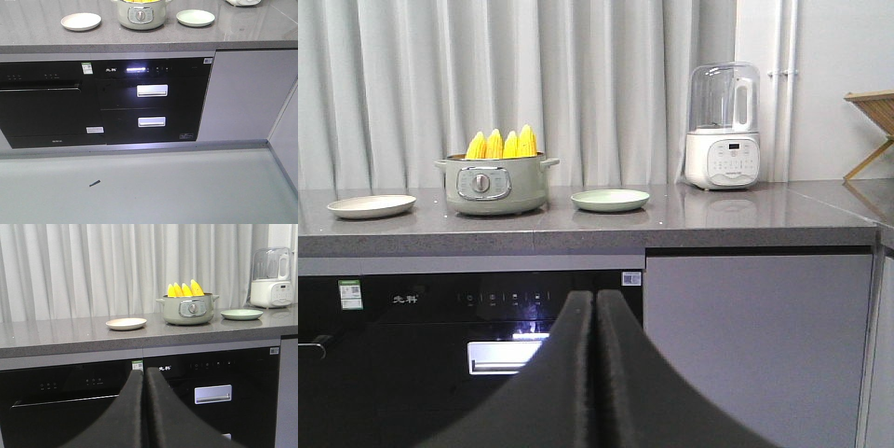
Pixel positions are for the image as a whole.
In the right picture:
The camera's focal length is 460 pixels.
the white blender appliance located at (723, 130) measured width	21.5 centimetres
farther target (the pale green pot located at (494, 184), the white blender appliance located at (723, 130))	the white blender appliance
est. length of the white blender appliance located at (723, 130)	35.5 centimetres
